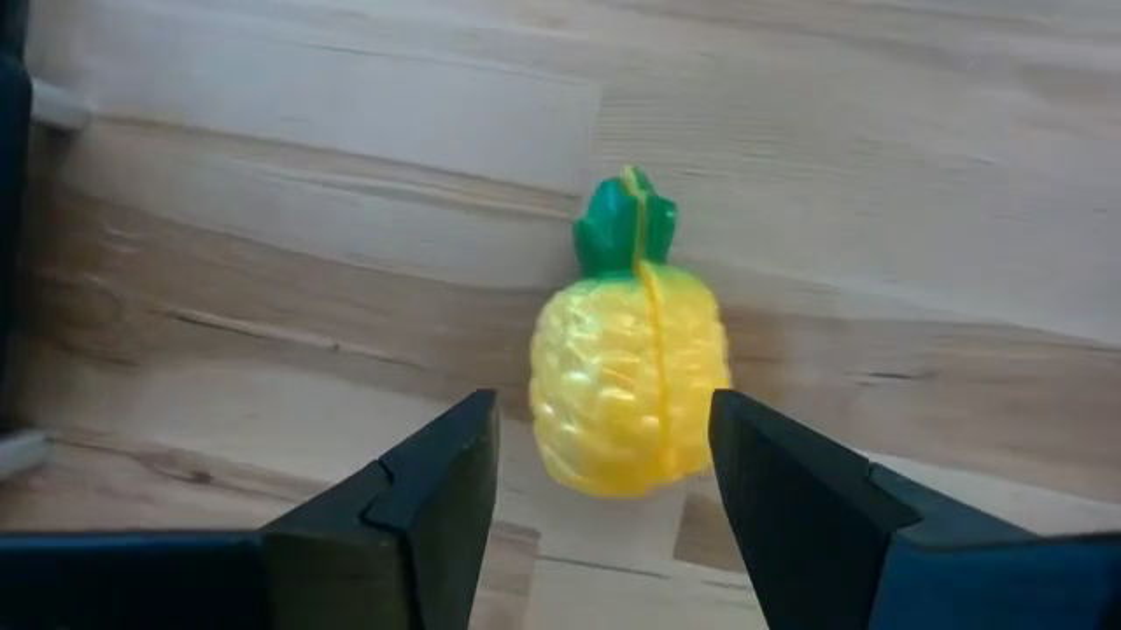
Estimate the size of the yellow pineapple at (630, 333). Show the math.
Actual size ≈ 7.9 cm
Opposite edges: (630, 168), (630, 496)
Size in the image = 496 − 168 = 328 px
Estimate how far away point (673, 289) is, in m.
0.130
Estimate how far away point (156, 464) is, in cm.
17.7
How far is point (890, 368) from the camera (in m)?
0.160
